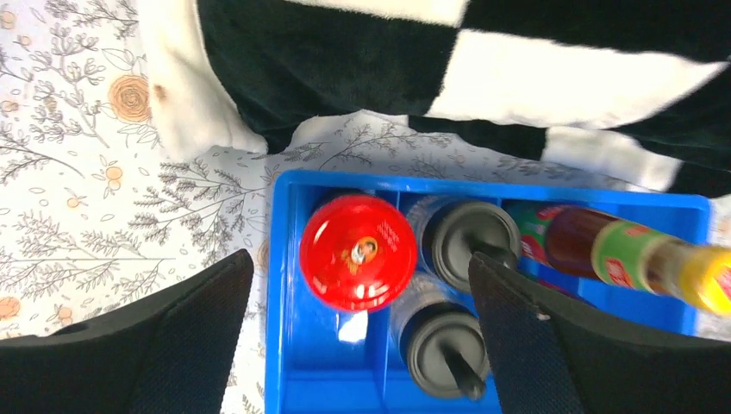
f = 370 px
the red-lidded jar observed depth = 20 centimeters
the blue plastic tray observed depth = 35 centimeters
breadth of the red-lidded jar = 6 centimeters
